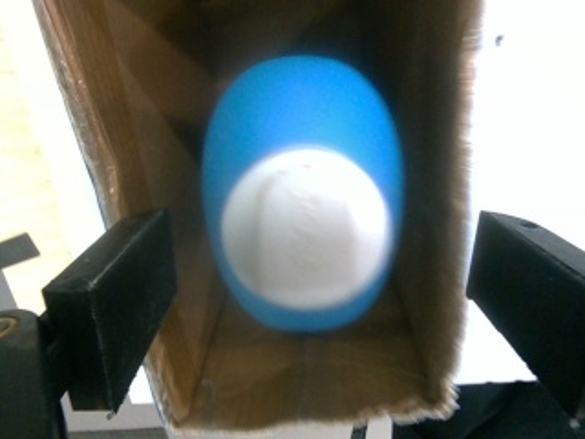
Q1. I need to know: is the bottle @ (x=302, y=227) over 2 inches from the camera? Yes or no?
A1. yes

Q2. Along the viewing direction, how far away is the surface at (x=465, y=293), in inches?
A2. 4.2 inches

Q3. What's the z-distance of the surface at (x=152, y=53) from the camera, in inches?
A3. 5.9 inches

